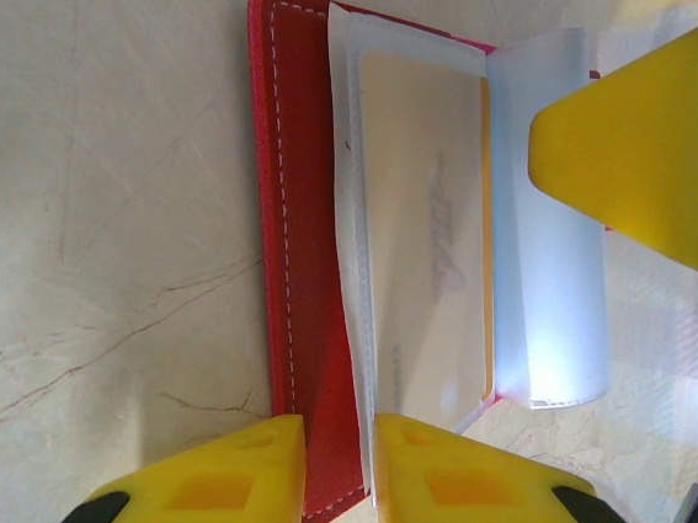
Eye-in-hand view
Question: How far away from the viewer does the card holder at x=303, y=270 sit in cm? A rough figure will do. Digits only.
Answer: 9

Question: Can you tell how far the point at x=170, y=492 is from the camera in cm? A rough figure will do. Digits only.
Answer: 6

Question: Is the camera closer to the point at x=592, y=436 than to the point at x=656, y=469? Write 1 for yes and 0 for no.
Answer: 1

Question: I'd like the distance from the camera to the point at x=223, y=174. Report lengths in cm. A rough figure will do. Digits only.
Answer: 8

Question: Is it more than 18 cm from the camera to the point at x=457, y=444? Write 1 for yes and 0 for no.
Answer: 0

